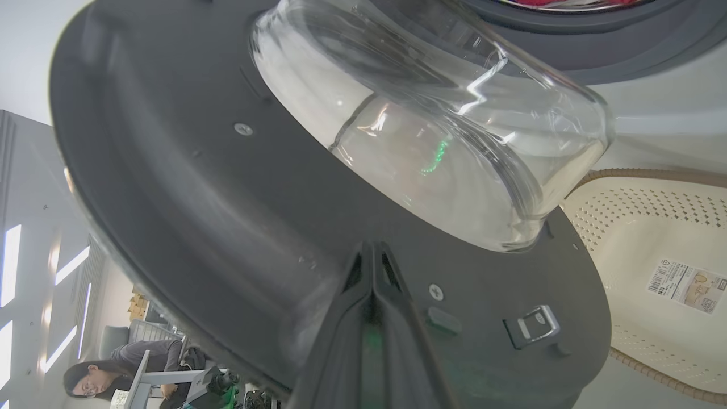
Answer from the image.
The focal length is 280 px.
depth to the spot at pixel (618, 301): 18.0 inches
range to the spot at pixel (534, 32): 13.0 inches
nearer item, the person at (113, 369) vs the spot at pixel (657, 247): the spot at pixel (657, 247)
